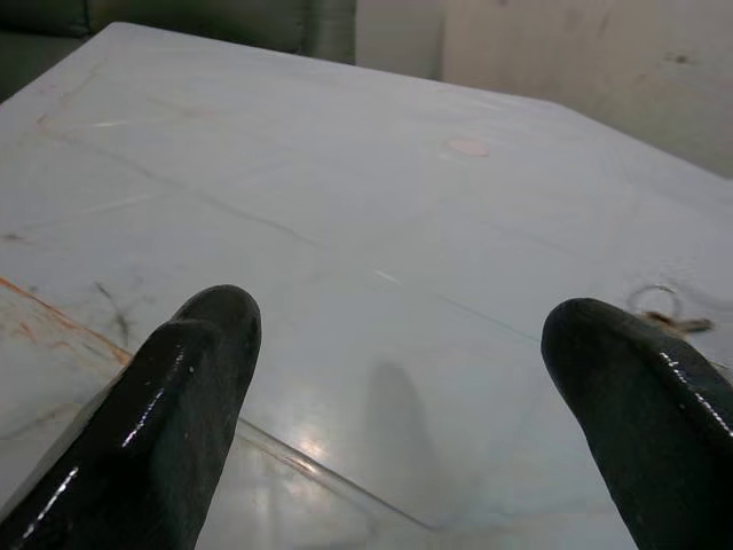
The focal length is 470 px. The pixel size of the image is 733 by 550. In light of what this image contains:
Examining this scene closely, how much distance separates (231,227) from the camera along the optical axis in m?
0.254

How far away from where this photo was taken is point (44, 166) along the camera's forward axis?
271mm

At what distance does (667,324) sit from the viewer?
24.9 centimetres

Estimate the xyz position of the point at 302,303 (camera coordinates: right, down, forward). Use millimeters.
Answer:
(-30, 13, 209)

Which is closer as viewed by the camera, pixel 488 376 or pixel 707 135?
pixel 488 376

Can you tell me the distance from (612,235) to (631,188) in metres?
0.147

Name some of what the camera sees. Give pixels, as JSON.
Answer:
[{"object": "key ring", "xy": [663, 307]}]

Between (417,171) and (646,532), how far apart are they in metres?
0.342

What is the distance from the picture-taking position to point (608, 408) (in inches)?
3.19

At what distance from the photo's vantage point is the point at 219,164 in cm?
32.3

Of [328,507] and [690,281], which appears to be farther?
[690,281]

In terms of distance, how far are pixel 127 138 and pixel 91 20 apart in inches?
39.36

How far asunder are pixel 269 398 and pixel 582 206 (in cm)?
32.4

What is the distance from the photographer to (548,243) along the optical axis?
31.3 centimetres

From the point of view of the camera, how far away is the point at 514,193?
386mm

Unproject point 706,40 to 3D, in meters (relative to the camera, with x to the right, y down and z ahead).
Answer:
(0.583, -0.403, 0.810)

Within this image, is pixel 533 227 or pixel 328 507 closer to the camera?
pixel 328 507

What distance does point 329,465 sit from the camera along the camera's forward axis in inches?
5.68
